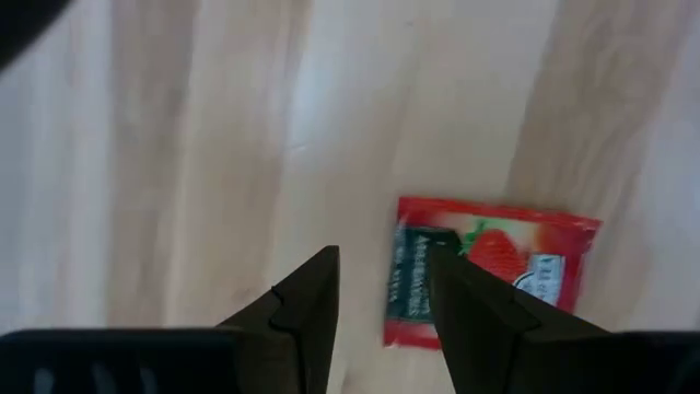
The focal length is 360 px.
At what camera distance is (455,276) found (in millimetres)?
81

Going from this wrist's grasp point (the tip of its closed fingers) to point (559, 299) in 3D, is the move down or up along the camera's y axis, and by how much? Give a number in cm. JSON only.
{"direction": "down", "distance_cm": 2.1}

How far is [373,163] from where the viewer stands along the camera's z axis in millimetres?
143

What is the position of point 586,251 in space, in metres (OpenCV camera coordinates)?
(0.094, 0.020, 0.140)

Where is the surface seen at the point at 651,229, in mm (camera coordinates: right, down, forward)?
(120, 12, 141)

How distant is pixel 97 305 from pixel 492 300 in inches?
7.10

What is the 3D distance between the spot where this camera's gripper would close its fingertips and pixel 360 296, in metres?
0.052

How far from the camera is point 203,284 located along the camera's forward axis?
0.160 metres

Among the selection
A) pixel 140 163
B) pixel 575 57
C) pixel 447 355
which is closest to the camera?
pixel 447 355

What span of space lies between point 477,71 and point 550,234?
7.0 cm

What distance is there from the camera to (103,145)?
150 millimetres

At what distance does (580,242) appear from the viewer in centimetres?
13.9

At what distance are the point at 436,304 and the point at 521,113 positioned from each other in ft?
0.278

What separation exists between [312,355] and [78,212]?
0.148 metres

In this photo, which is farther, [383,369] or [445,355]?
[383,369]

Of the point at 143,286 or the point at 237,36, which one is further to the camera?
the point at 143,286

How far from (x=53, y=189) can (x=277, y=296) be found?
14.7cm

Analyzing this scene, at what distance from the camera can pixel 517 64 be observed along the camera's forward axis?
0.132 m

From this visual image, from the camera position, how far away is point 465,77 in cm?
13.4

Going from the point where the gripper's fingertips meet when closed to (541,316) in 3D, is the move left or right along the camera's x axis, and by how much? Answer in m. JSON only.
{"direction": "right", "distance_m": 0.024}

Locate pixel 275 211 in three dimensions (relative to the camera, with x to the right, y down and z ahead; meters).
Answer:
(-0.033, 0.005, 0.151)

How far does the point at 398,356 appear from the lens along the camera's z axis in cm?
16.1

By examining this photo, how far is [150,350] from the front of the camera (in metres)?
0.035

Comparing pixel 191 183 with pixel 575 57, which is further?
pixel 191 183

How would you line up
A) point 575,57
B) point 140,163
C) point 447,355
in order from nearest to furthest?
point 447,355, point 575,57, point 140,163

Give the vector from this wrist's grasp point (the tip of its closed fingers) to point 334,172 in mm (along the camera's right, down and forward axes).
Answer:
(-17, -31, 36)

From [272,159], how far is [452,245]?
0.082 m
